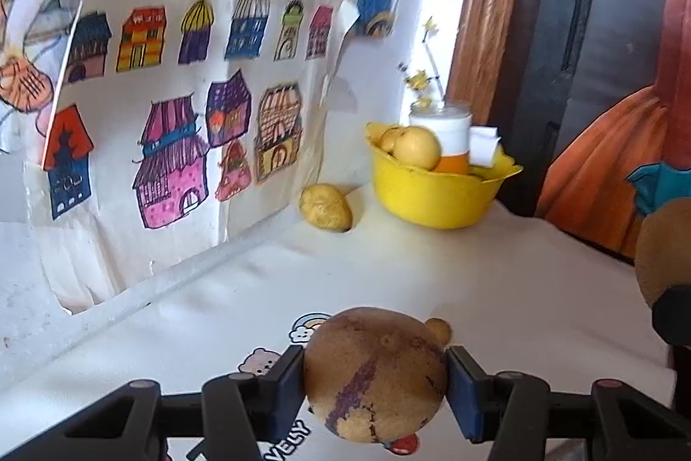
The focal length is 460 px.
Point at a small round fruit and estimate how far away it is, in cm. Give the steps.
Position in the image: (420, 149)
Opposite edges: (396, 140), (441, 153)
Size in the image = √((441 − 396)² + (153 − 140)²) = 47 px
Physical size ≈ 5.7 cm
Depth = focal length × physical size / size in the image = 460 × 5.7 / 47 = 55.8 cm
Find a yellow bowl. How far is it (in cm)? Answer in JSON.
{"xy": [430, 199], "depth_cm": 56.9}
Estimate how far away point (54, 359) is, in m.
0.302
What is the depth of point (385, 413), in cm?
12.9
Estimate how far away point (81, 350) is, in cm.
32.1
